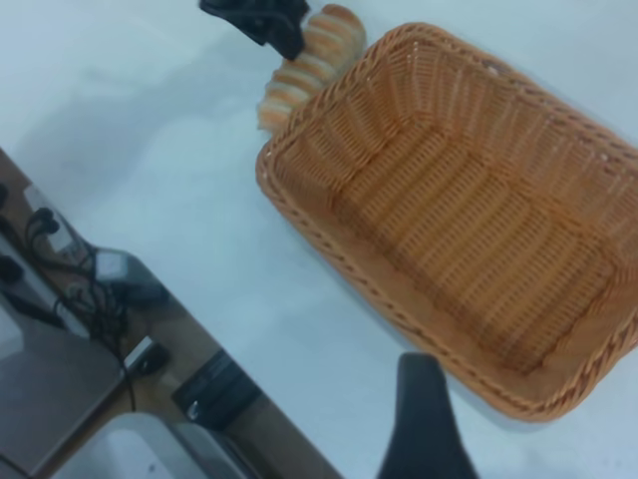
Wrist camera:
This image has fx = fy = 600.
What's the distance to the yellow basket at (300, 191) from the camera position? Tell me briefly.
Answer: Around 0.502 metres.
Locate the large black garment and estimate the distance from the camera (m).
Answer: I'd need a view that shows the large black garment, and this one doesn't.
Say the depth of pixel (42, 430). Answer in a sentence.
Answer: Pixel (42, 430) sits about 1.196 metres away.
